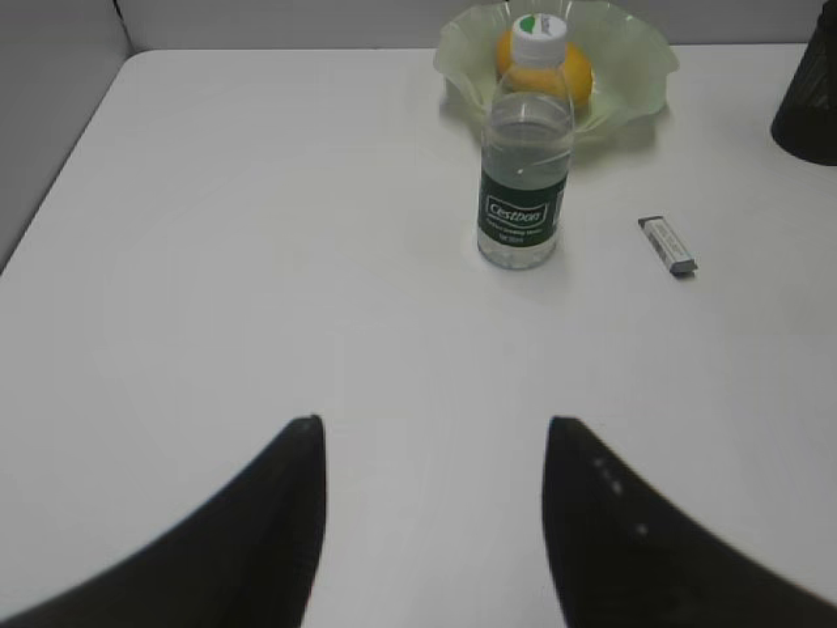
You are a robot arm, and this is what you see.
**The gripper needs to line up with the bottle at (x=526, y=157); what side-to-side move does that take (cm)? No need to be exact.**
6cm right

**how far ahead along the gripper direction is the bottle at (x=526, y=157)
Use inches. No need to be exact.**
about 12in

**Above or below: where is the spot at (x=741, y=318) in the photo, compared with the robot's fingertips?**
above

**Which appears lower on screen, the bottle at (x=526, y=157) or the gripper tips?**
the gripper tips

